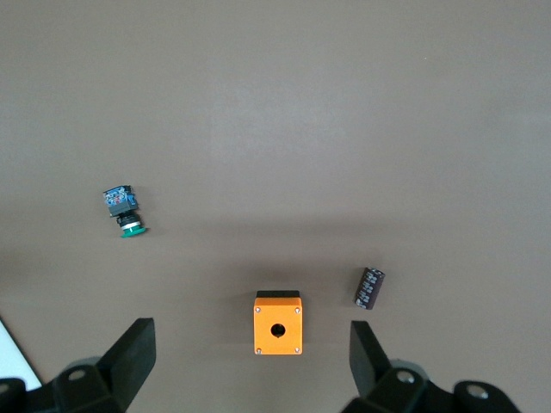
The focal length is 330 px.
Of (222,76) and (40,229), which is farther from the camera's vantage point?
(40,229)

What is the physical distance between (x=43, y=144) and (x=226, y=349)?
1.472 ft

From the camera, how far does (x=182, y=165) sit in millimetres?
527

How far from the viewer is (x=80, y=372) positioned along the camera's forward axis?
0.108 m

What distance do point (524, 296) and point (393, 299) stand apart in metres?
0.218

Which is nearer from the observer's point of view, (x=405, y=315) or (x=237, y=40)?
(x=237, y=40)

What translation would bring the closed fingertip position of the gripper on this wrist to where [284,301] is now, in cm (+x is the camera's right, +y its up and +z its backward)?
(2.1, -8.4, -34.7)

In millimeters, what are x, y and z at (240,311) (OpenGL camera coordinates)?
(-62, -173, -557)

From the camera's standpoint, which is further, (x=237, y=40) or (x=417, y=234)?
(x=417, y=234)

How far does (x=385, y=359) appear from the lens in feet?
0.385

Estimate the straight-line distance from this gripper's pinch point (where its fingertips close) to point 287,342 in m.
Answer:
0.364

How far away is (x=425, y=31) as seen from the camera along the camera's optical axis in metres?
0.497

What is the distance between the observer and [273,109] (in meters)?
0.514

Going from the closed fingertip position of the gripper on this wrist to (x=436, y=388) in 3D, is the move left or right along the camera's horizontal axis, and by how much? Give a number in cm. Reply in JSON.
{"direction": "right", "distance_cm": 6.1}

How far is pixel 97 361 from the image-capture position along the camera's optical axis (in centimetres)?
11.4

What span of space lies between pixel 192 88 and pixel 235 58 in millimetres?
80

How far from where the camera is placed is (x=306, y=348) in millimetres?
564

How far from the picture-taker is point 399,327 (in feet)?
1.830

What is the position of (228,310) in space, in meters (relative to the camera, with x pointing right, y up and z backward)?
(-0.082, -0.171, -0.557)

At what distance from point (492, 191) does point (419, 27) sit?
27.9 cm

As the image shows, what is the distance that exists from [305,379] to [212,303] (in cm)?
20.8

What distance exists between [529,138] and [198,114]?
51.8 centimetres

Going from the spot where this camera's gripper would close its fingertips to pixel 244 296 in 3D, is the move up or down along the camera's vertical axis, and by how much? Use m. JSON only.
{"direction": "down", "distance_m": 0.087}

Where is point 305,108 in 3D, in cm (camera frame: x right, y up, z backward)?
(4.2, 15.3, -51.3)

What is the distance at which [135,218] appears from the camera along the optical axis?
1.704 ft
